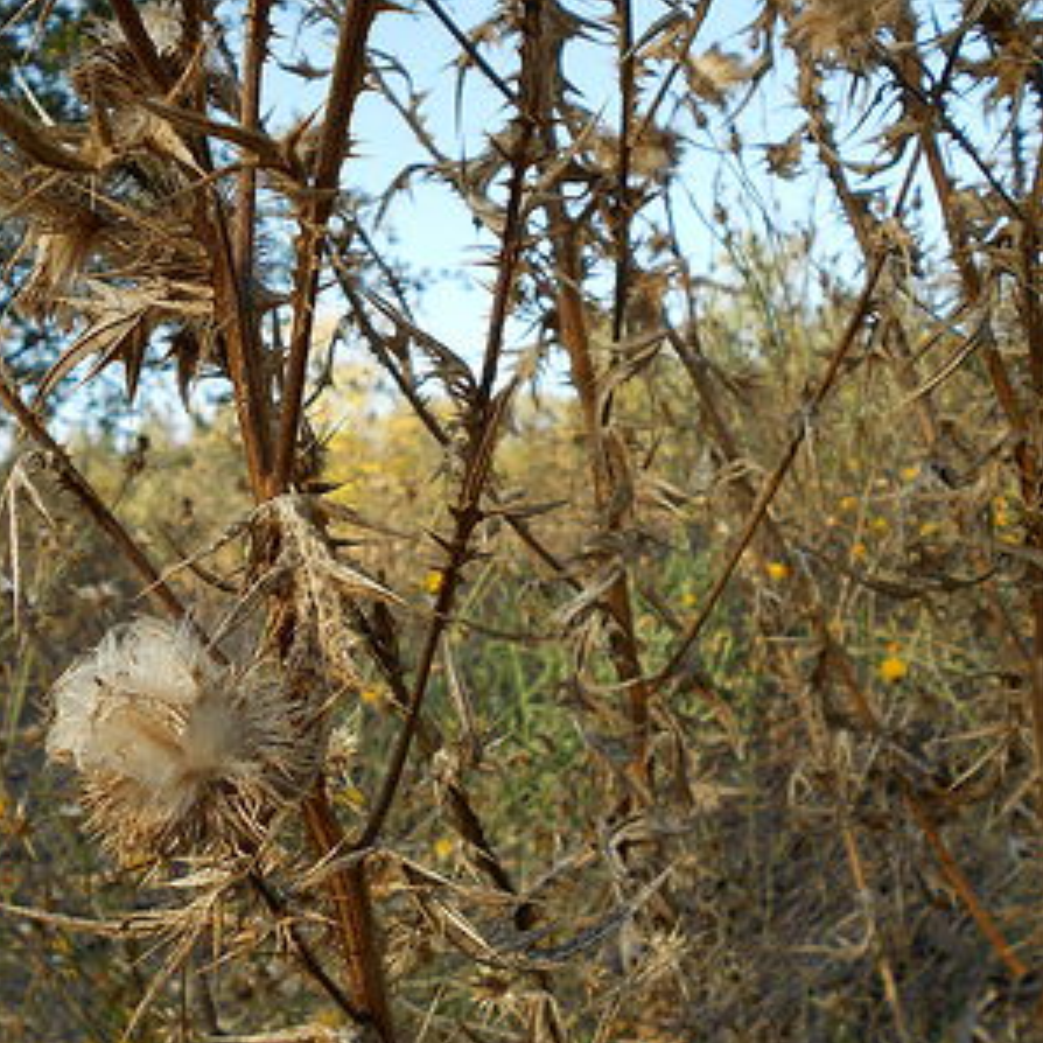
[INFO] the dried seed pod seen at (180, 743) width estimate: 4.3 cm
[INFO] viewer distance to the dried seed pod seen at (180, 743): 23.5 cm
